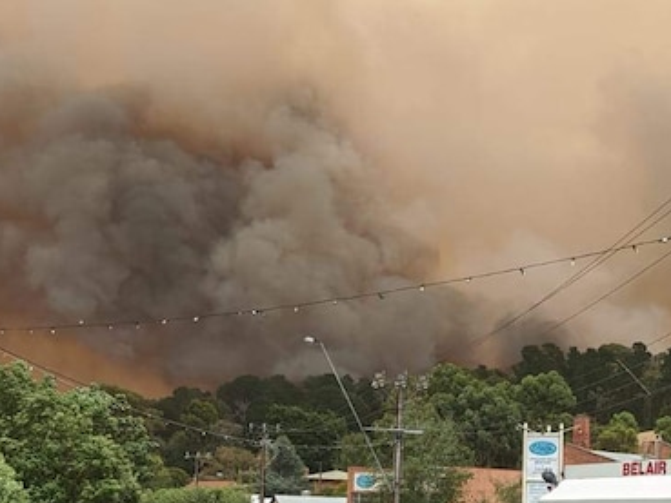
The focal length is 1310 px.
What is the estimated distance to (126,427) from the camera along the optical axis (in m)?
76.6

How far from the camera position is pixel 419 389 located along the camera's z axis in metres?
64.1

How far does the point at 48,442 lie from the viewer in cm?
5968

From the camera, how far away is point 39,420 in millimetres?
60451

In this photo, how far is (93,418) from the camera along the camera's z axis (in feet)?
215

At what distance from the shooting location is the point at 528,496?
136 feet

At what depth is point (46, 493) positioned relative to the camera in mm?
59049

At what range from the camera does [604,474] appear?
1720cm
